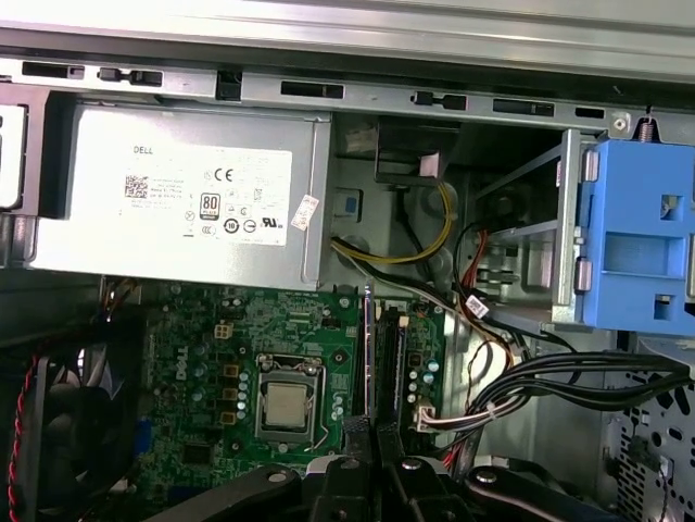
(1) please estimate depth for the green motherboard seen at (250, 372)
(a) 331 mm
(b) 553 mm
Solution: a
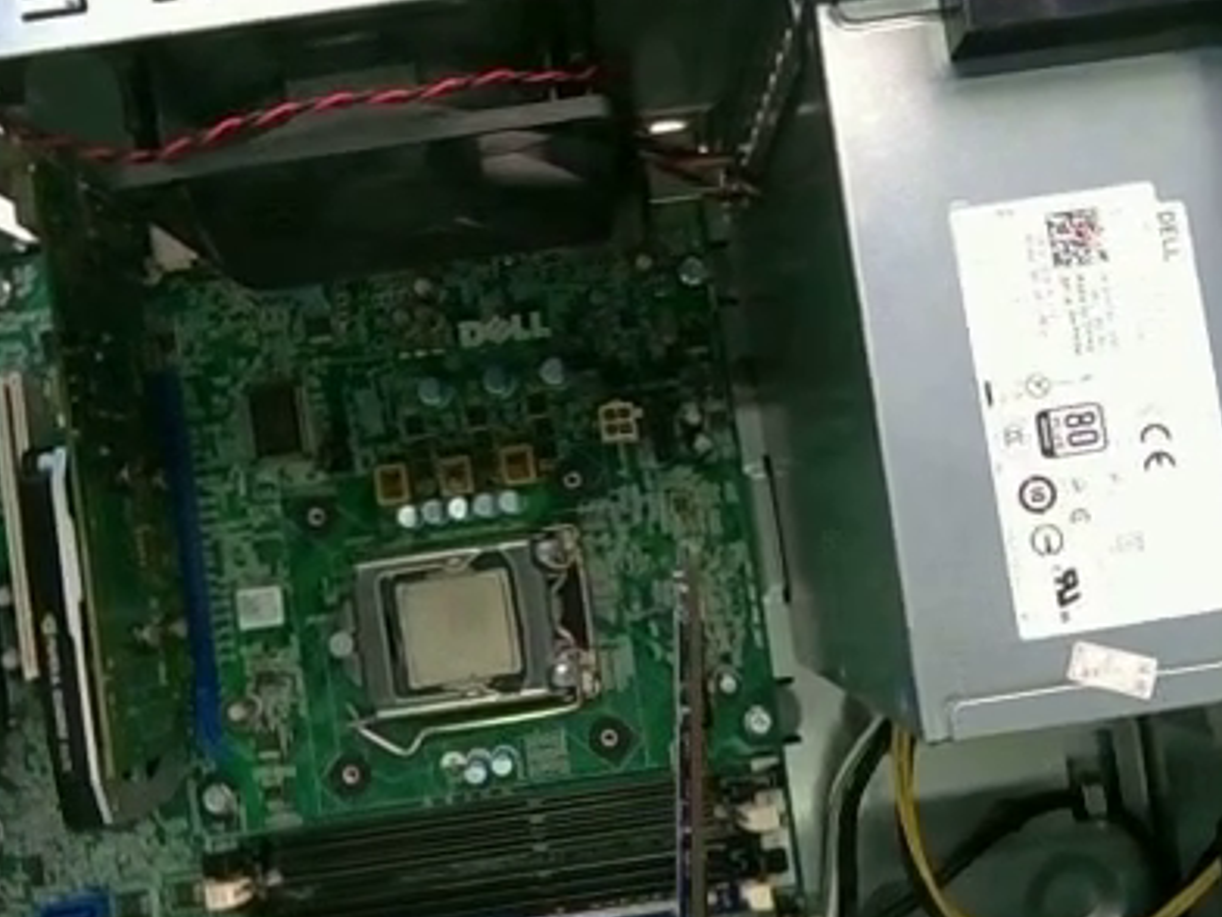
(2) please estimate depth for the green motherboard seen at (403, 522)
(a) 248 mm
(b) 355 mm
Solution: b
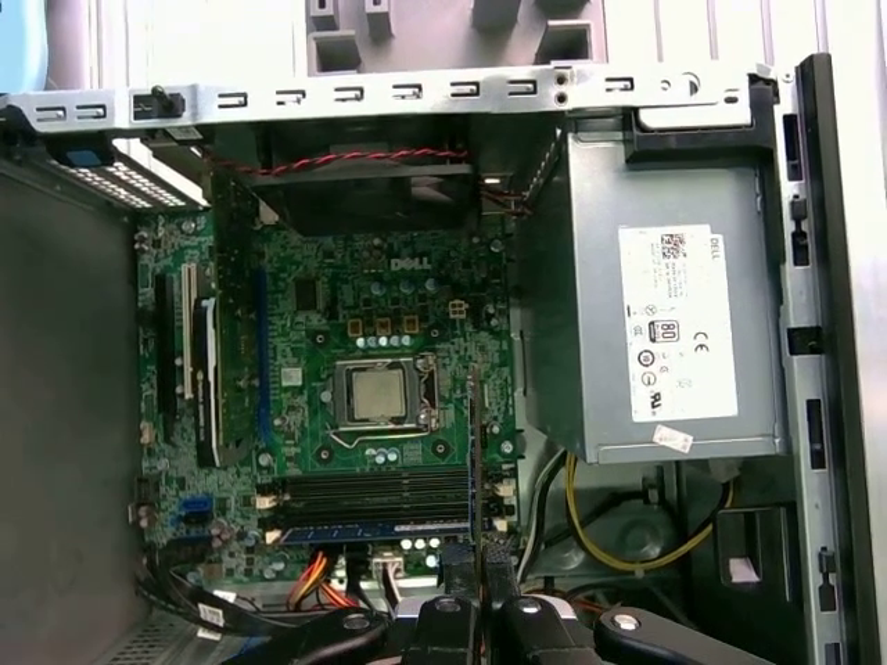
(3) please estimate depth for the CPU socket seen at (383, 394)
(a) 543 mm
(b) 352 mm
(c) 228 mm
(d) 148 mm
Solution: b
